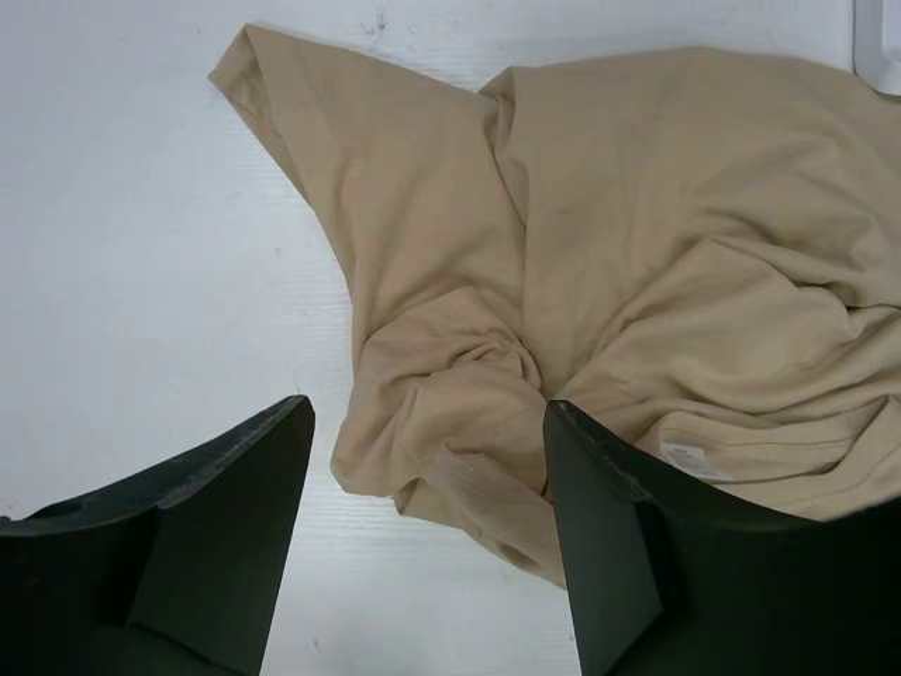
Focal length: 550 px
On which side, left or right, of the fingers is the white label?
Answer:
right
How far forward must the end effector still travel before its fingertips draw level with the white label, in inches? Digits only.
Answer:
2.3
